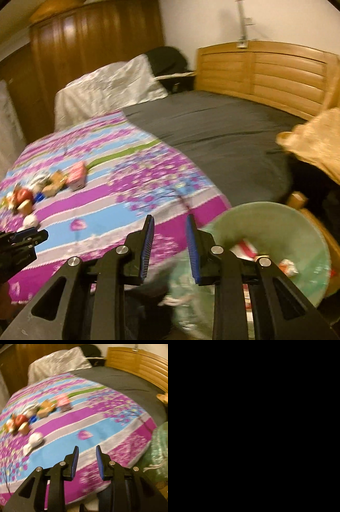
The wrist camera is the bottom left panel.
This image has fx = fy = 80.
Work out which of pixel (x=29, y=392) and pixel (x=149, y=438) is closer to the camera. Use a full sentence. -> Out of pixel (x=29, y=392) and pixel (x=149, y=438), closest to the camera is pixel (x=149, y=438).
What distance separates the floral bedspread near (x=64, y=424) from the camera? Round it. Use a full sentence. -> From the look of it, the floral bedspread near (x=64, y=424) is 30 centimetres from the camera.
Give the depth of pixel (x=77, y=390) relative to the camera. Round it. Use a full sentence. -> Measured from the camera, pixel (x=77, y=390) is 50 centimetres away.
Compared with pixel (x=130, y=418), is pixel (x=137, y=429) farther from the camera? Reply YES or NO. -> NO
